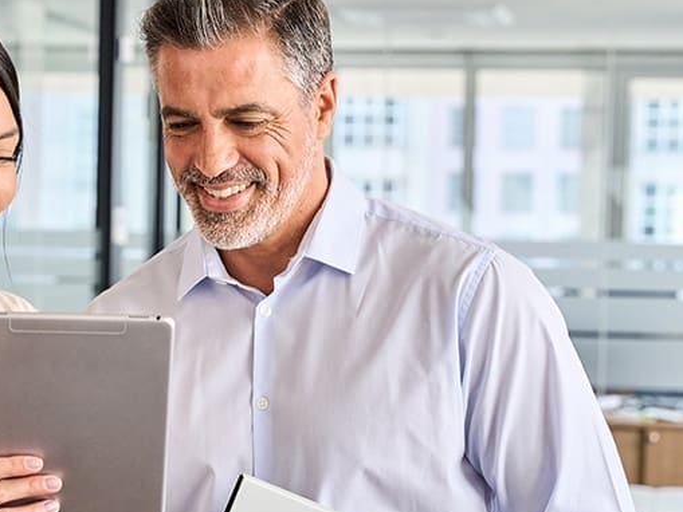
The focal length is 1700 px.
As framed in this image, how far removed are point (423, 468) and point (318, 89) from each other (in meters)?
0.41

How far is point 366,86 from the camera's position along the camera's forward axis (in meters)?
7.63

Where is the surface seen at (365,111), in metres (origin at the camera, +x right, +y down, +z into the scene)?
(0.11, -0.64, 7.64)

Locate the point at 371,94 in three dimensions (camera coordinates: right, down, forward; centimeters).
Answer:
(13, -72, 763)

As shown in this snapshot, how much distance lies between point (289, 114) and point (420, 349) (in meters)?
0.28

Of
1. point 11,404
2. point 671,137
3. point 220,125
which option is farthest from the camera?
point 671,137

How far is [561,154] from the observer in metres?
7.47

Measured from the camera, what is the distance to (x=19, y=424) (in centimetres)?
140

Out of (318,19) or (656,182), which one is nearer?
(318,19)

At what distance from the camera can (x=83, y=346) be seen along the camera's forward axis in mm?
1404

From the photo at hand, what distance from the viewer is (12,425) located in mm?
1397

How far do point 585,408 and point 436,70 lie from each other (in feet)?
19.4

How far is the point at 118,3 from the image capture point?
700cm

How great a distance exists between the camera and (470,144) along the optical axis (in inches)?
298

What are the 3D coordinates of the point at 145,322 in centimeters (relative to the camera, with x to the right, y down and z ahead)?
(-16, 6, 142)

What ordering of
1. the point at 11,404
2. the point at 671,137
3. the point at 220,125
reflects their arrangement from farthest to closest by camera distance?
the point at 671,137
the point at 220,125
the point at 11,404

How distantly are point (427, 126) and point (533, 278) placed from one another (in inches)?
228

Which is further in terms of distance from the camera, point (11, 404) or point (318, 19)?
point (318, 19)

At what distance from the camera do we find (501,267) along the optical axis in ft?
5.82

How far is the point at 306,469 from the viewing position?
1785mm

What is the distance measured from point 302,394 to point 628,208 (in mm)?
5774

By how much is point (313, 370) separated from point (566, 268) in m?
5.72
